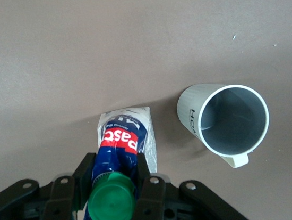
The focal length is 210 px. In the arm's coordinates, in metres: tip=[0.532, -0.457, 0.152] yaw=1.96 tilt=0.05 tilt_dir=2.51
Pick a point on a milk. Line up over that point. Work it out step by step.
Milk: pixel (125, 140)
Where the gripper would land: (114, 172)
Error right in the image ≈ 0.009 m
Error up in the image ≈ 0.025 m
Image right, in the arm's axes = (cos(yaw), sin(yaw)) = (cos(1.96), sin(1.96)) = (-0.379, 0.925)
Image up, in the arm's axes = (-sin(yaw), cos(yaw)) = (-0.925, -0.379)
Move = error right × image right + error up × image up = 0.009 × (-0.379, 0.925) + 0.025 × (-0.925, -0.379) = (-0.027, -0.001) m
Target = tip + move = (0.532, -0.457) + (-0.027, -0.001) = (0.505, -0.458) m
Length of the move = √((-0.027)² + (-0.001)²) = 0.027 m
Lined up to begin with (within 0.02 m)? 0.027 ≥ 0.02, so no
